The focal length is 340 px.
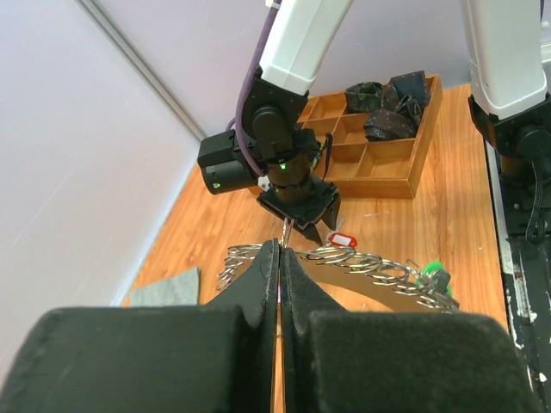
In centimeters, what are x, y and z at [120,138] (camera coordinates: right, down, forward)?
(-38.2, -17.1, 79.9)

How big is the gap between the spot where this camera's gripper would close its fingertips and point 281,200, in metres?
0.302

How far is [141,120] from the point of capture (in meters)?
0.855

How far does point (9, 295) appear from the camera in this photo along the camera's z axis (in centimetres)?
58.1

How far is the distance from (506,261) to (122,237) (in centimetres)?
74.4

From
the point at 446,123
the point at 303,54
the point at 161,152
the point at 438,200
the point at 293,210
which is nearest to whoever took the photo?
the point at 303,54

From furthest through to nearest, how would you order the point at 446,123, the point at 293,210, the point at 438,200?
the point at 446,123, the point at 438,200, the point at 293,210

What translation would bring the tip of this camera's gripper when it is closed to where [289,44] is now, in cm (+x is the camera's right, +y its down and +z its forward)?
(0.9, -16.7, 15.1)

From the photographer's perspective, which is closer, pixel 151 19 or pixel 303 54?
pixel 303 54

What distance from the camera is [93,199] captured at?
72.7cm

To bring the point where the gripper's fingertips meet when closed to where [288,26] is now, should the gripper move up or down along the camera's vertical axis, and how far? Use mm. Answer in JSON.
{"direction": "up", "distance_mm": 178}

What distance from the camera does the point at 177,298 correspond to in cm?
63.7

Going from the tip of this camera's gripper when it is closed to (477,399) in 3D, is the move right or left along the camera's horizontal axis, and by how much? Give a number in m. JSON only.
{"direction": "right", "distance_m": 0.018}

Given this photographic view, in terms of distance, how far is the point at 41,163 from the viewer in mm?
646

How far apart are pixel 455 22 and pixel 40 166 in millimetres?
831

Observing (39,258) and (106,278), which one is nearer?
(39,258)

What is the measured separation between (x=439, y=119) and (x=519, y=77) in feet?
0.944

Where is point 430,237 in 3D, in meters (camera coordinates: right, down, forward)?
(0.216, 0.041, 0.483)

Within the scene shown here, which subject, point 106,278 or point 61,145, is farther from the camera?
point 106,278

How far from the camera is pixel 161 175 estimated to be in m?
0.894

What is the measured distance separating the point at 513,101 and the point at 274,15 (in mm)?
264

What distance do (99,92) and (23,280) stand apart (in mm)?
430

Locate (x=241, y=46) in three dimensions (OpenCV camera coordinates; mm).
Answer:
(-89, -371, 757)

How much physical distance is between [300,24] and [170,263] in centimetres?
58.8

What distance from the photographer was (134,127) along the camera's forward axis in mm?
836

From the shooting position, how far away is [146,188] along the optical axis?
84.9cm

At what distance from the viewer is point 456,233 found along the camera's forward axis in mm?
468
